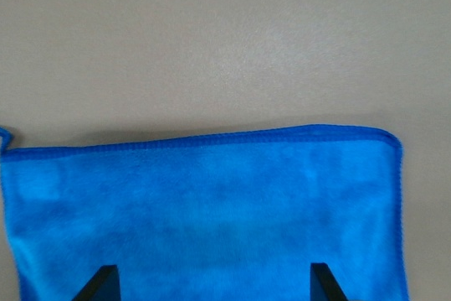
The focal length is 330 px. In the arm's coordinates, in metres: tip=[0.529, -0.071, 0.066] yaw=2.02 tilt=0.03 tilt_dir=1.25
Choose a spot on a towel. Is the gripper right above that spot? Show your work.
Towel: at (212, 224)
Where the gripper would land: (218, 217)
Offset right in the picture ≈ -0.004 m
Offset up in the picture ≈ -0.005 m
Picture right, in the arm's axes = (cos(yaw), sin(yaw)) = (cos(2.02), sin(2.02)) = (-0.434, 0.901)
Picture up, in the arm's axes = (-sin(yaw), cos(yaw)) = (-0.901, -0.434)
Move = offset right × picture right + offset up × picture up = -0.004 × (-0.434, 0.901) + (-0.005) × (-0.901, -0.434) = (0.006, -0.001) m
Goal = tip + move = (0.529, -0.071) + (0.006, -0.001) = (0.535, -0.072) m
Distance to move = √(0.006² + (-0.001)²) = 0.006 m
Lined up (within 0.02 m)? 0.006 < 0.02, so yes
